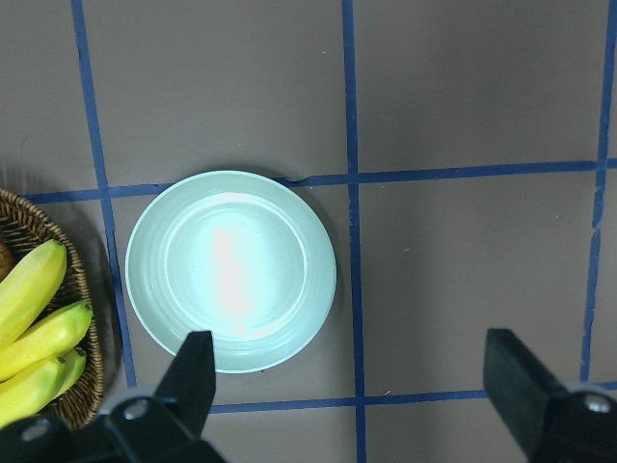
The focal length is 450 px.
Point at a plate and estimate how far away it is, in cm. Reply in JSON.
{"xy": [229, 256], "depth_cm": 43.5}
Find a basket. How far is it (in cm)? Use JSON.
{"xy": [26, 226], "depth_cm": 42.1}
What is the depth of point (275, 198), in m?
0.415
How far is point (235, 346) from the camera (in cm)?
45.0
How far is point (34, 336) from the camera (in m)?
0.390
